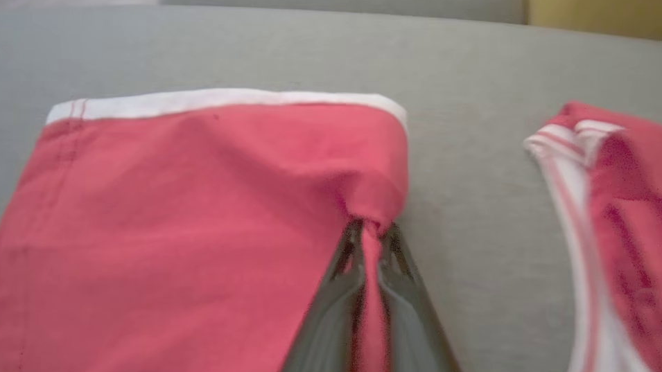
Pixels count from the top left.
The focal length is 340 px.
Prompt: Guess how far pixel [342, 55] is from the lens. Give it in m.
Response: About 0.26 m from the camera.

Prompt: From where this photo was taken, how far away is the square-folded red garment near [188, 216]? Give it in m.
Response: Maybe 0.16 m.

Prompt: Find the depth of pixel [375, 52]. Give it in m.
Response: Pixel [375, 52] sits about 0.26 m away.

